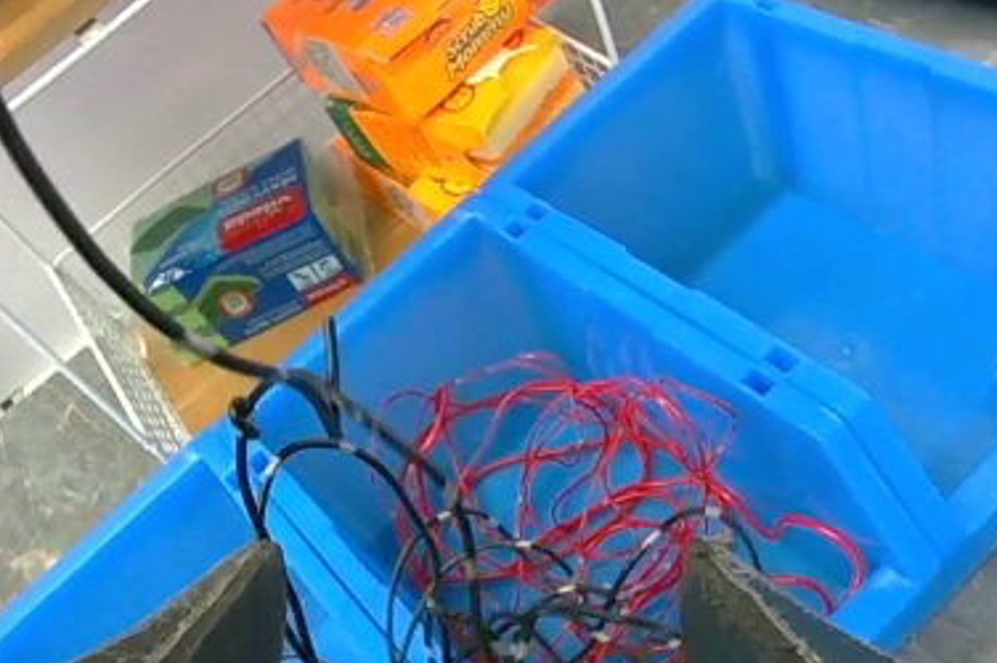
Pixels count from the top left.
teleop check: sideways distance from claw to the glossy blue bin at pixel (x=955, y=245)? Use cm. Roughly is fine. Tell me briefly. -> 21 centimetres to the right, approximately.
how far forward must the claw go to be level with the glossy blue bin at pixel (x=955, y=245)
Use cm. Roughly is fine. Tell me briefly. -> Roughly 27 centimetres.
